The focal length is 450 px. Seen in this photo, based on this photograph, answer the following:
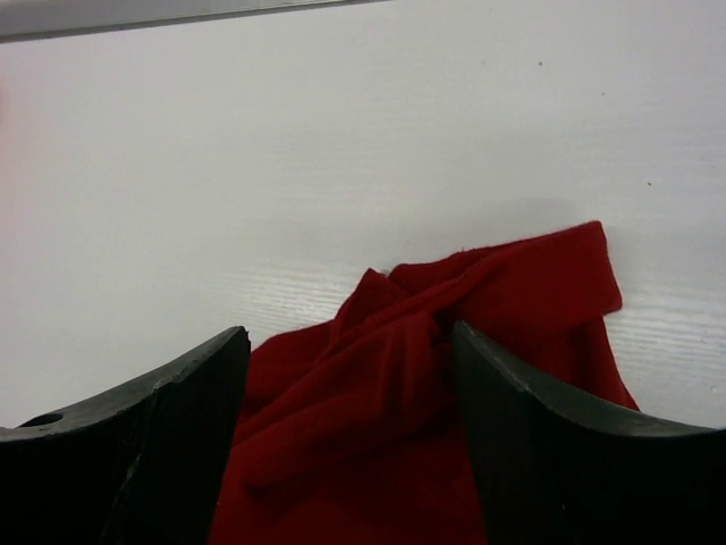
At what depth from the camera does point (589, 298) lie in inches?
6.31

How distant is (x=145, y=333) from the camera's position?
9.65 inches

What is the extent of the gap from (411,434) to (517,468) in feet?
0.286

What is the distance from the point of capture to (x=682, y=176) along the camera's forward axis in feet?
0.573

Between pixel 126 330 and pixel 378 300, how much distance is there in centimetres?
15.1

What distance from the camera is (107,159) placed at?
0.262 m

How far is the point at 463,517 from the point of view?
6.39 inches

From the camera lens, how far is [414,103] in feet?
0.686

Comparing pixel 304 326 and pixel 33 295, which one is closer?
pixel 304 326

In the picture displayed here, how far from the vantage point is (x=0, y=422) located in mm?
274

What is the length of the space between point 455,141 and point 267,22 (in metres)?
0.124

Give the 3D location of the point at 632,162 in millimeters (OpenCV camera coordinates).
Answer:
(108, -46, 180)

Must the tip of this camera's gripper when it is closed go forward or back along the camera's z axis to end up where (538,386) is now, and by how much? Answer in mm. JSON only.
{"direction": "back", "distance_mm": 59}

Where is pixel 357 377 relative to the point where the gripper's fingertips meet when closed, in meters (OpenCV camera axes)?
(0.002, 0.020, 0.024)

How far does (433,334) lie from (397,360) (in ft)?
0.055

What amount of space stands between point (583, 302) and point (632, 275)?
0.034 m

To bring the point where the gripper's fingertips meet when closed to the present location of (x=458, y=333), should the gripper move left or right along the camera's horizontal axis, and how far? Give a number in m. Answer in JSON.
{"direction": "right", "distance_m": 0.035}

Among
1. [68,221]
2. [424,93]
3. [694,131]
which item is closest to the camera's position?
[694,131]

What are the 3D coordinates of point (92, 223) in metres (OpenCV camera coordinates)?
(-0.161, -0.031, 0.262)

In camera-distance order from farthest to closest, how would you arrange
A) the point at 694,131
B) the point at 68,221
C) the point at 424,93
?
the point at 68,221, the point at 424,93, the point at 694,131

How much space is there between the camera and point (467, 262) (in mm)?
189

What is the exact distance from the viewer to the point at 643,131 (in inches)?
7.08

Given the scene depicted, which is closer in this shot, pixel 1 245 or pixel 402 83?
pixel 402 83

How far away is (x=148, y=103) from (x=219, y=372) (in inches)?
8.04

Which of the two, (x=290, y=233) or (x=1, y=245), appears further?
(x=1, y=245)

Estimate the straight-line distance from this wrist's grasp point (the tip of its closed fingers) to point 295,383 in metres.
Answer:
0.049

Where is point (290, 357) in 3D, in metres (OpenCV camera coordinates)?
(-0.034, 0.038, 0.208)
